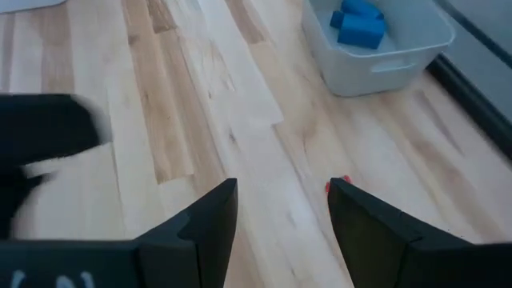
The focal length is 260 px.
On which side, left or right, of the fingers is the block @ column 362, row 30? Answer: right
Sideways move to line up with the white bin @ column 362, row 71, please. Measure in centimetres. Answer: right by 10.9 cm
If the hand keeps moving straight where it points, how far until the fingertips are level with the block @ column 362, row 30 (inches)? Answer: approx. 12.2 in
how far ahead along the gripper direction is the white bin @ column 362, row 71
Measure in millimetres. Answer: approx. 221 mm
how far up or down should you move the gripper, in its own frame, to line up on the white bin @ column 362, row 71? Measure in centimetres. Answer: up by 3.0 cm
